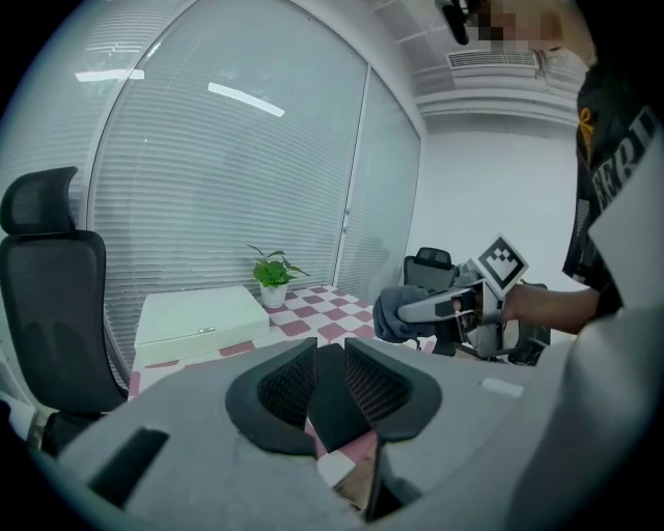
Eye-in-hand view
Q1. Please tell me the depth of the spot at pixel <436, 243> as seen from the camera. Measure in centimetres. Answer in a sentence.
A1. The spot at pixel <436, 243> lies at roughly 152.6 centimeters from the camera.

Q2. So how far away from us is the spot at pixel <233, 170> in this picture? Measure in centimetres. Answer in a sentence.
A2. The distance between the lens and the spot at pixel <233, 170> is 45.0 centimeters.

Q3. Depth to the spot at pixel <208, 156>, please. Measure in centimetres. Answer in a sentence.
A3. The range from the camera to the spot at pixel <208, 156> is 37.4 centimeters.

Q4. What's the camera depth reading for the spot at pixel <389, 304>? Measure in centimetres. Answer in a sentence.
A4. The spot at pixel <389, 304> has a depth from the camera of 21.8 centimeters.

